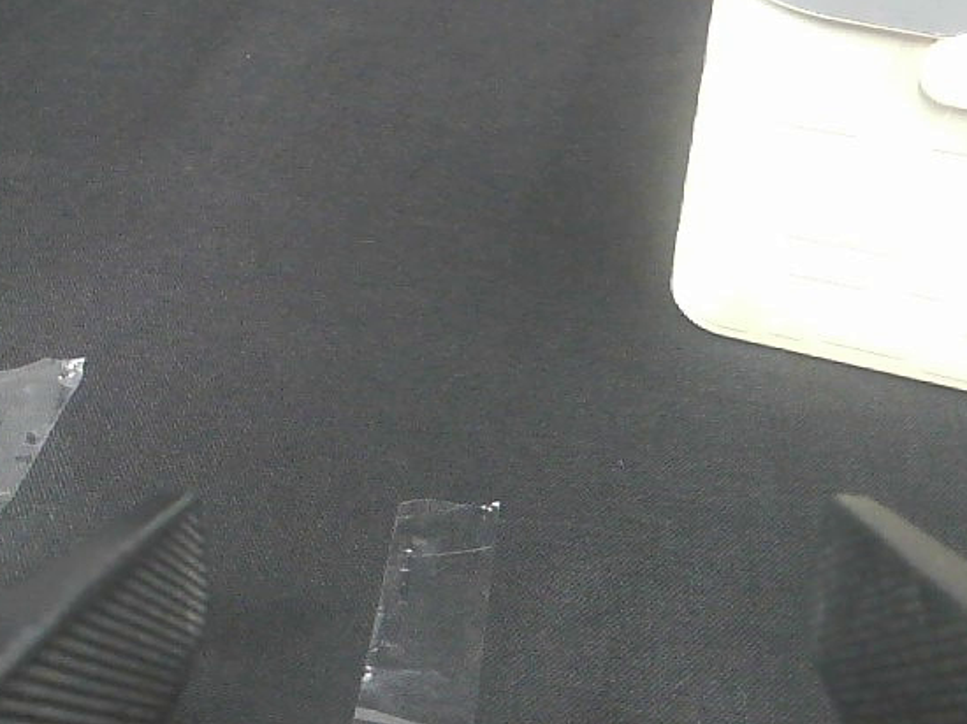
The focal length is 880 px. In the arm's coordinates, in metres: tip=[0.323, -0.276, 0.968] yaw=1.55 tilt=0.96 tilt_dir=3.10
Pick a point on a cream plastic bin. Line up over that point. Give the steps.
Cream plastic bin: at (860, 238)
Where the gripper would land: below the picture
Offset right in the picture: about 0.139 m
Offset up in the picture: about 0.170 m
Picture right, in the arm's axes = (cos(yaw), sin(yaw)) = (cos(1.55), sin(1.55)) = (0.021, 1.000)
Picture up, in the arm's axes = (-sin(yaw), cos(yaw)) = (-1.000, 0.021)
Move = offset right * picture right + offset up * picture up = 0.139 * (0.021, 1.000) + 0.170 * (-1.000, 0.021) = (-0.167, 0.143) m
New position = tip + move = (0.323, -0.276) + (-0.167, 0.143) = (0.156, -0.133) m
Length of the move = sqrt((-0.167)^2 + 0.143^2) = 0.220 m
Lined up to begin with (within 0.02 m)? 0.220 >= 0.02, so no
